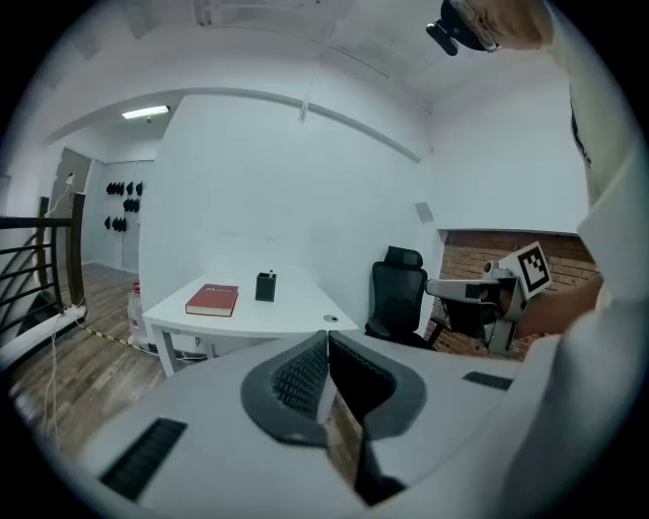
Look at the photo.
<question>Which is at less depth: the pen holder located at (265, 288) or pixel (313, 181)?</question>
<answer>pen holder located at (265, 288)</answer>
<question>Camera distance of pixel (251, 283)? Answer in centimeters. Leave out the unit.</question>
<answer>90.0</answer>
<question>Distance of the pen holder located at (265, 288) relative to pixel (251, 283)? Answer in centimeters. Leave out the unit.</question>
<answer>29.1</answer>
